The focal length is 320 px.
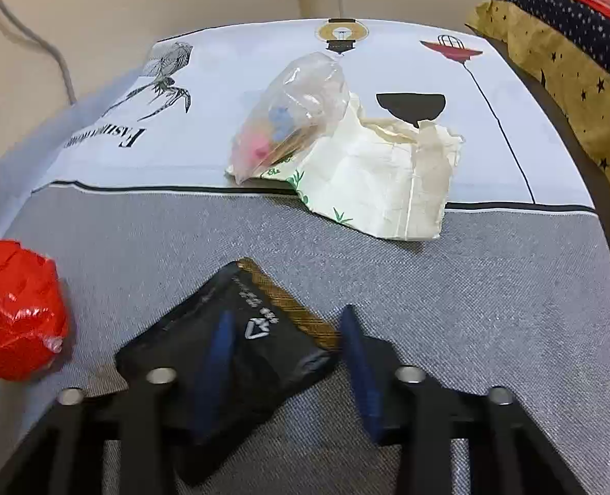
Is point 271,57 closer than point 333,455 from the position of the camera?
No

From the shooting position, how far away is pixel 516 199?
0.486 ft

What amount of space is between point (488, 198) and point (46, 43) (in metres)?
0.424

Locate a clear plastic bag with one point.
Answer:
(296, 110)

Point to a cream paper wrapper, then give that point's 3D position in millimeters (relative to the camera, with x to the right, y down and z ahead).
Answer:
(388, 176), at (47, -39, 170)

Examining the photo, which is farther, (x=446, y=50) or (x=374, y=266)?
(x=446, y=50)

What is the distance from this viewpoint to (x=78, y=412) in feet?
0.177

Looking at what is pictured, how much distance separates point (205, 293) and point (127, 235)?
7.8 centimetres

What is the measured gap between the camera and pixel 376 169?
17.6 centimetres

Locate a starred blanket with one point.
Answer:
(593, 74)

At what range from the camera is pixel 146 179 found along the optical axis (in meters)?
0.199

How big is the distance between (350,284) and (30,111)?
348mm

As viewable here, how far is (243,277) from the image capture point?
136 millimetres

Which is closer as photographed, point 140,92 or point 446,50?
point 446,50

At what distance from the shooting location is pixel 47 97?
226mm

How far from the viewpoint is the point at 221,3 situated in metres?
0.529

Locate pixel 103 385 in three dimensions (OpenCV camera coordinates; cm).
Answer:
(-9.1, 6.5, 11.3)

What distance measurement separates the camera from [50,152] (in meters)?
0.245

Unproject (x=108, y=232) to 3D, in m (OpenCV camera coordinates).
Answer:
(-0.124, -0.009, 0.172)

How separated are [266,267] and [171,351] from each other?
5.8cm

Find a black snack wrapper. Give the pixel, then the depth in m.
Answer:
(244, 351), 0.112 m
